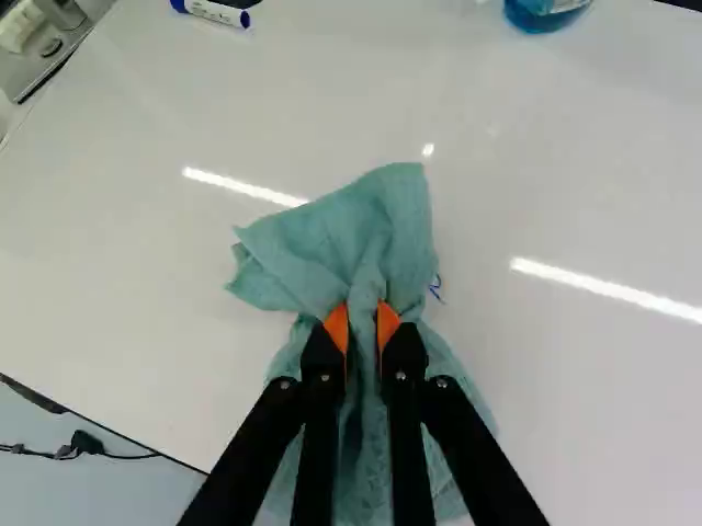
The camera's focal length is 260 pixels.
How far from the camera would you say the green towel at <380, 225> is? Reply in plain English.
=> The estimated depth of the green towel at <380, 225> from the camera is 17.2cm.
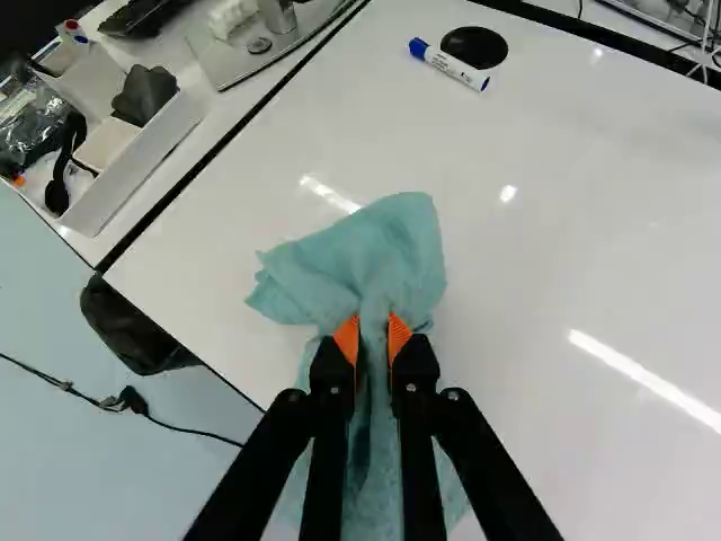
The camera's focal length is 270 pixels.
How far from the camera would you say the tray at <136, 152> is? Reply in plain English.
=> The estimated depth of the tray at <136, 152> from the camera is 36.2cm.
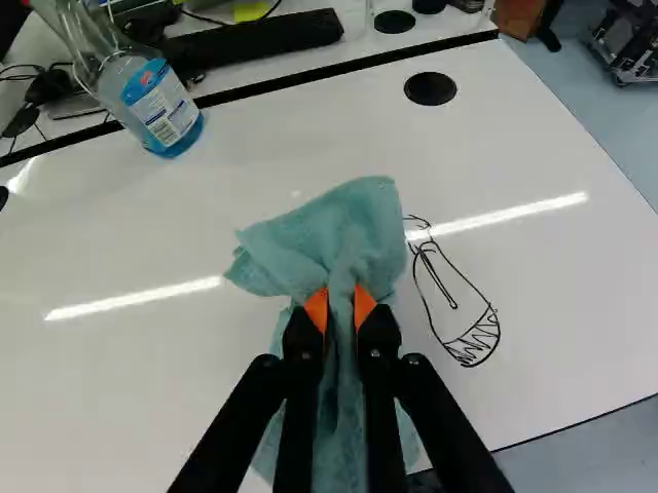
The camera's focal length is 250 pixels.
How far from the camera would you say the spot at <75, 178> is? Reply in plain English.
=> The estimated depth of the spot at <75, 178> from the camera is 42.1cm.
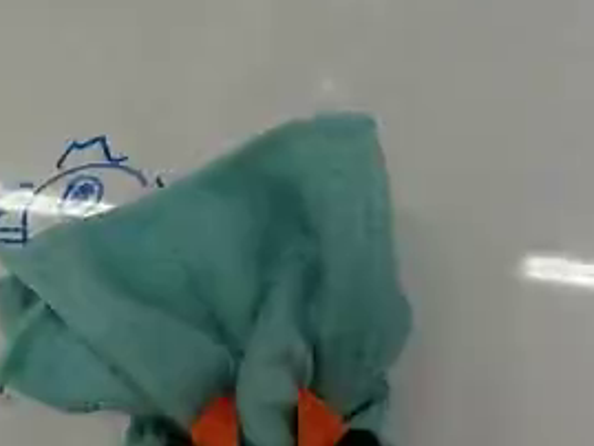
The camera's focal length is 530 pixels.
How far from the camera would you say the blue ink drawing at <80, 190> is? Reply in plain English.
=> The estimated depth of the blue ink drawing at <80, 190> from the camera is 24.4cm.
